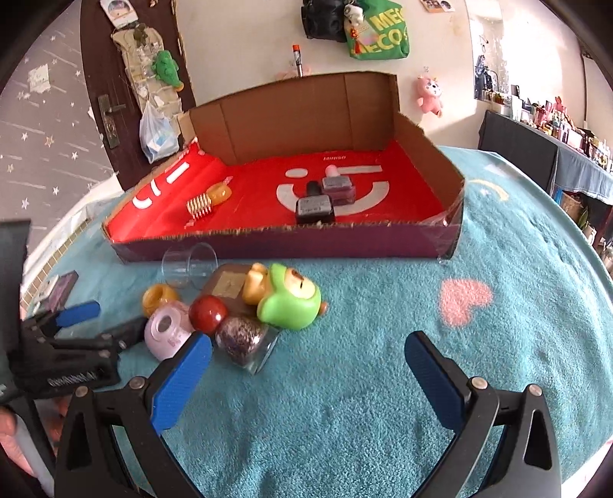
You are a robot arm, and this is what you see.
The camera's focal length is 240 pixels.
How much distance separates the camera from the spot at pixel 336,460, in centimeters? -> 8.7 cm.
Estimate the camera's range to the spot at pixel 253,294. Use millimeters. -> 134 mm.
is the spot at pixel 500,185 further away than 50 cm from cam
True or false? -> False.
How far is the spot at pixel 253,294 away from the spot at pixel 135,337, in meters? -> 0.098 m.
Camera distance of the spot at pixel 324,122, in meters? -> 0.325 m.
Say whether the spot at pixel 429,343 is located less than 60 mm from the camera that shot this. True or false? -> False.
